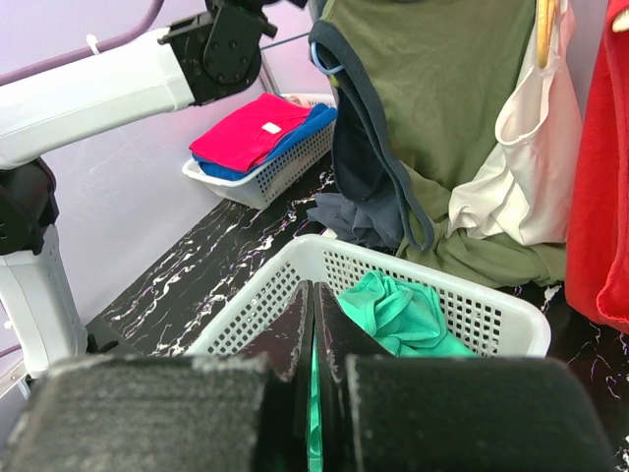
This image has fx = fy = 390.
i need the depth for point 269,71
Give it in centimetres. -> About 100.2 cm.
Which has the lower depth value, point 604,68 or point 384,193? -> Point 604,68.
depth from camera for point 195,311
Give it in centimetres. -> About 68.6 cm.
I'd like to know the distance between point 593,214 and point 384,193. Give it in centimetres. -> About 19.8 cm.
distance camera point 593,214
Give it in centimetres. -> About 31.3 cm.
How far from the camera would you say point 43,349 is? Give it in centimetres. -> About 45.0 cm.
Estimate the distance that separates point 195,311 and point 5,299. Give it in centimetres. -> About 31.4 cm.
